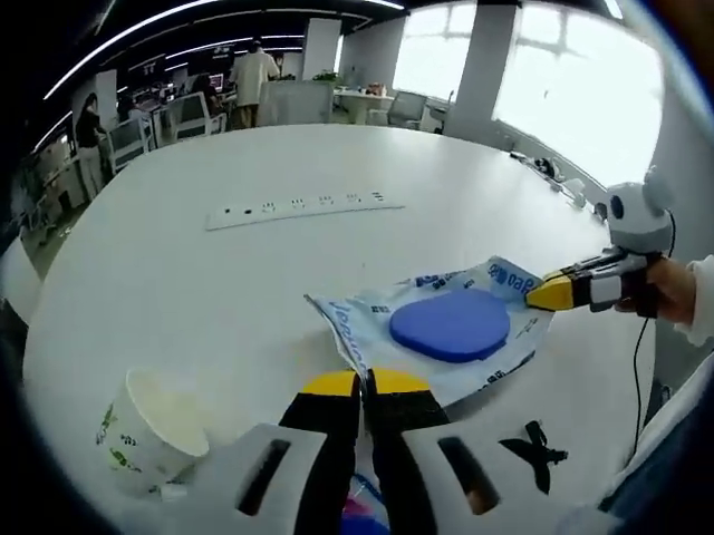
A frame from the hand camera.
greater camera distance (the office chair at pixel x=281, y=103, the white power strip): The office chair.
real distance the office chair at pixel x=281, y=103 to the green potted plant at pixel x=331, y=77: 2302 millimeters.
